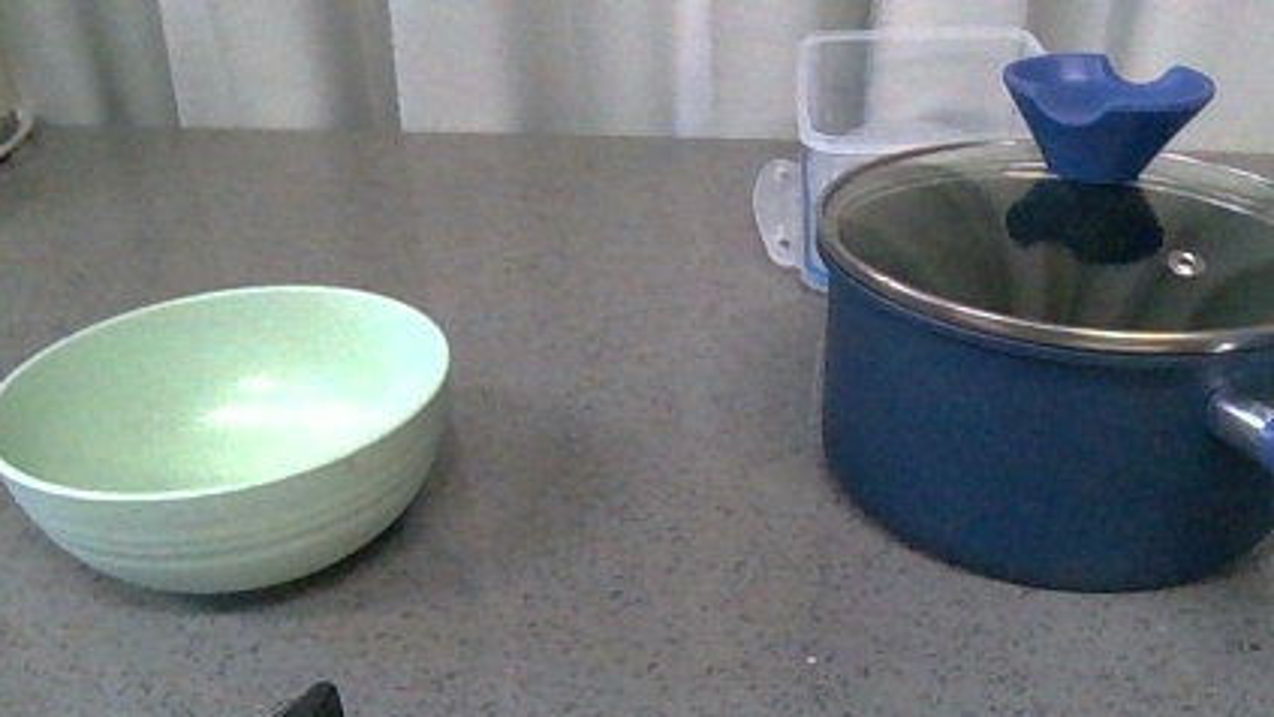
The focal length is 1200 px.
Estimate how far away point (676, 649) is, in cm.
34.5
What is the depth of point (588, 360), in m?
0.51
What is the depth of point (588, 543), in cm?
39.0
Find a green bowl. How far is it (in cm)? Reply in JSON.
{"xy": [218, 438], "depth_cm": 42.0}
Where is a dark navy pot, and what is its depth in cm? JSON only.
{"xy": [1097, 390], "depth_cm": 32.4}
